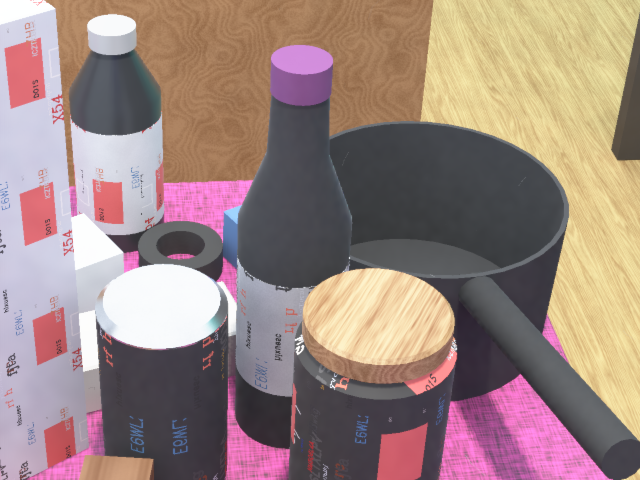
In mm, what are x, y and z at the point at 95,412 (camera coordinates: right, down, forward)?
(-130, 100, 755)

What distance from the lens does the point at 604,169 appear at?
257.8cm

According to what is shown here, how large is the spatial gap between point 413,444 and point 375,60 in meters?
0.645

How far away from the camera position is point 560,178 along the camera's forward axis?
2543 mm

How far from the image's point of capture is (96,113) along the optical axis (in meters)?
0.820

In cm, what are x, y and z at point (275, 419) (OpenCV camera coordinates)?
(-2.5, 10.0, 72.6)

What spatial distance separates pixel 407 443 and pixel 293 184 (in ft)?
0.456

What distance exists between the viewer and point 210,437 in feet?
2.212

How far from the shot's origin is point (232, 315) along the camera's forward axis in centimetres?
77.9

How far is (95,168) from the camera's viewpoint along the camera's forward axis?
2.771 feet

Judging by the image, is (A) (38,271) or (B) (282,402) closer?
(A) (38,271)

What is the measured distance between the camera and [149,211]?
874 millimetres

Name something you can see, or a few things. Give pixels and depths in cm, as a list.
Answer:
- can (165, 370): 63.2 cm
- bottle (286, 240): 65.7 cm

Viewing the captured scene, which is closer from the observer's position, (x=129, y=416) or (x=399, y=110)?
(x=129, y=416)

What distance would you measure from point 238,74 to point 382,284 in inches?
23.58

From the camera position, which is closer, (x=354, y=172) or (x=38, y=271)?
(x=38, y=271)

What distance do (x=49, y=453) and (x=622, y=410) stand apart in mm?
1443

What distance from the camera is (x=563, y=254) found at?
92.01 inches
